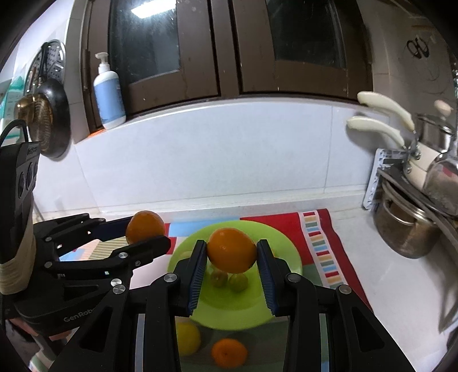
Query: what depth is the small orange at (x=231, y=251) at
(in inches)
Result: 4.2 inches
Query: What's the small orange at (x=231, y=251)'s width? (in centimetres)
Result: 3.4 centimetres
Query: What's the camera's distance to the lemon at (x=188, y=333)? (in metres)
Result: 0.155 metres
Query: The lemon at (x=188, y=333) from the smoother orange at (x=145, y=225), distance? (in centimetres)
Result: 13.8 centimetres
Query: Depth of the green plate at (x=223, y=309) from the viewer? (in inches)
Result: 8.3 inches
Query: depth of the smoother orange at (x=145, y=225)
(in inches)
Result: 5.5 inches
